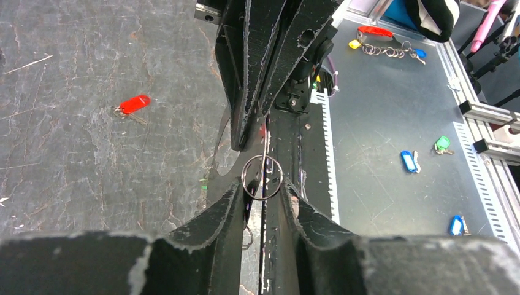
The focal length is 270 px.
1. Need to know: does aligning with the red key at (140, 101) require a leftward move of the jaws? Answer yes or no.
yes
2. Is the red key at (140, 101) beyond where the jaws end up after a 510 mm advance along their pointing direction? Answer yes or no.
no
